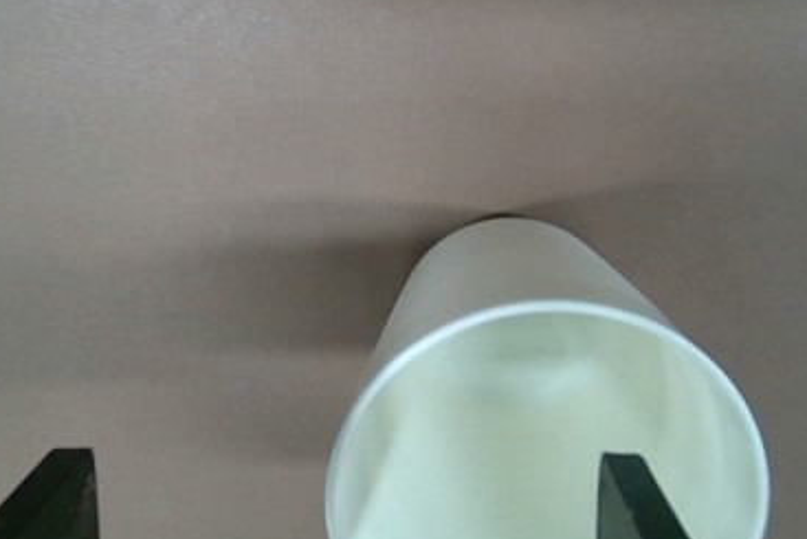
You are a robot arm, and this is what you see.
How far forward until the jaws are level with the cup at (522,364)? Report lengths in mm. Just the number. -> 62
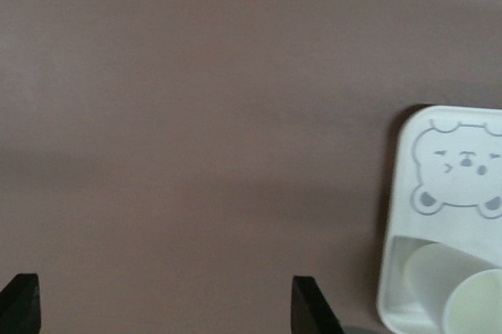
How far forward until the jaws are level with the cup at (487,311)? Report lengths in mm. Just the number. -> 171
